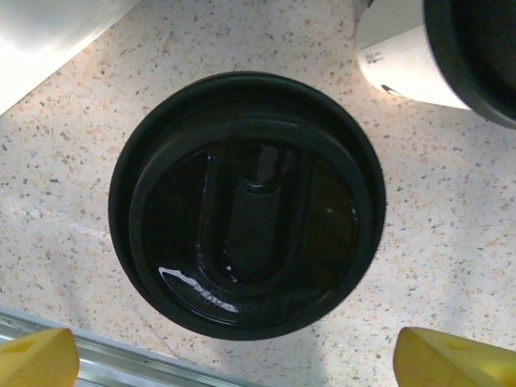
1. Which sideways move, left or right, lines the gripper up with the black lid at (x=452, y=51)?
right
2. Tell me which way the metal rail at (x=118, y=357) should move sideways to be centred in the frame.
right
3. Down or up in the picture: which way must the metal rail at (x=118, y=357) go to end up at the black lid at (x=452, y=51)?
up
